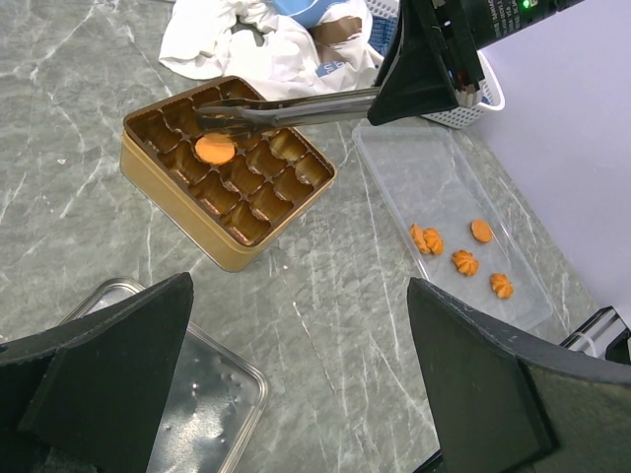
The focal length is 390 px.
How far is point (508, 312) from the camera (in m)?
0.591
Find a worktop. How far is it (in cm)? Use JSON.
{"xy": [89, 89], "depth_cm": 44.4}
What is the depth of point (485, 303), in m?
0.577
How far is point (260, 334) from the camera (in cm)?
39.8
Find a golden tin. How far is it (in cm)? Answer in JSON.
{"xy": [186, 211], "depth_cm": 38.1}
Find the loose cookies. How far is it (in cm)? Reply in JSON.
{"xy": [464, 263], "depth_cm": 57.8}
